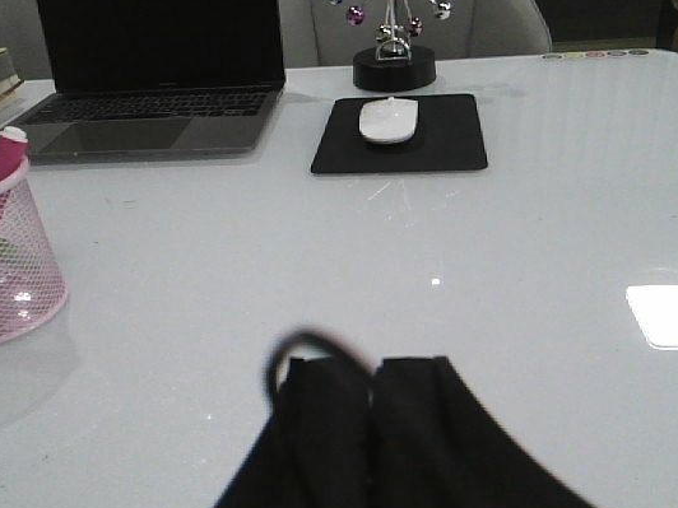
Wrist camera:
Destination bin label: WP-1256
Q: From where this photo was taken, how far away is the holder located at (1, 265) (cm)?
A: 39.0
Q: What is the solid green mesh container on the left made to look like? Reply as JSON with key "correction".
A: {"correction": "The mesh container is pink, not green"}
Q: The point at (529, 465) — depth (cm)?
A: 7.8
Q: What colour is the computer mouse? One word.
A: White
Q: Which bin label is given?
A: WP-1256
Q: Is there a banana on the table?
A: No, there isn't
